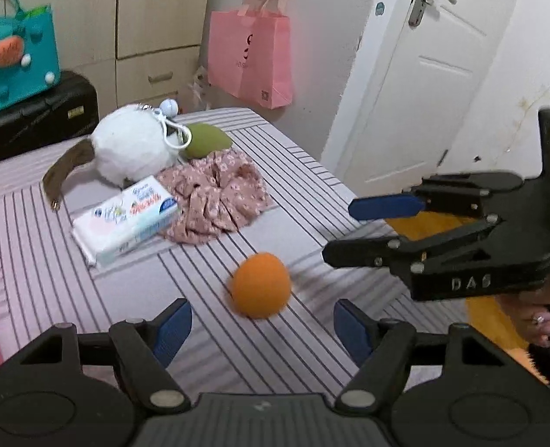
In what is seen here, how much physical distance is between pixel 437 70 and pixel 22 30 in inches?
46.98

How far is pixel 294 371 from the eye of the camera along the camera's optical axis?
0.649 ft

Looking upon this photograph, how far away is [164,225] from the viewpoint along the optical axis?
9.60 inches

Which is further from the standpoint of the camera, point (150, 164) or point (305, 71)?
point (305, 71)

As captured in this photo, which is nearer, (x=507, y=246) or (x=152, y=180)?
(x=507, y=246)

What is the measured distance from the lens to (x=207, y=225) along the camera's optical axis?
0.813ft

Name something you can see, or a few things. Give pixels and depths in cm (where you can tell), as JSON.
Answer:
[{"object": "striped table", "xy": [39, 239], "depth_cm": 21.8}, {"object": "white door", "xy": [423, 73], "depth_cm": 87.8}, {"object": "green sponge egg", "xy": [209, 145]}, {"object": "pink floral scrunchie", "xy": [216, 202], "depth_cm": 25.4}, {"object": "orange sponge egg", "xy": [260, 285], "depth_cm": 20.7}, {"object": "white plush", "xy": [129, 147], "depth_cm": 24.5}]

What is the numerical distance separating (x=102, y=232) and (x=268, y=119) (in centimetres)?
83.8

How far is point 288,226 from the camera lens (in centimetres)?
29.3

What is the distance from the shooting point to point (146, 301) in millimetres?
208

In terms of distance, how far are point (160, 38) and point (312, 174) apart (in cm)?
92.0

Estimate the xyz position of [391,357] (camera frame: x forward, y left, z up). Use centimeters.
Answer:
(7.6, -3.1, -3.5)

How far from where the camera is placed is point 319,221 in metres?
0.308

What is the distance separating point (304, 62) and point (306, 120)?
16.5 centimetres

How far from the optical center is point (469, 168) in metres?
1.426

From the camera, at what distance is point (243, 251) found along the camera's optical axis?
0.855ft

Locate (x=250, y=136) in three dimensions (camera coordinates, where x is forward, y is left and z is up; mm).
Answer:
(391, 29, 107)

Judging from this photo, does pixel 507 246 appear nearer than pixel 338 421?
No
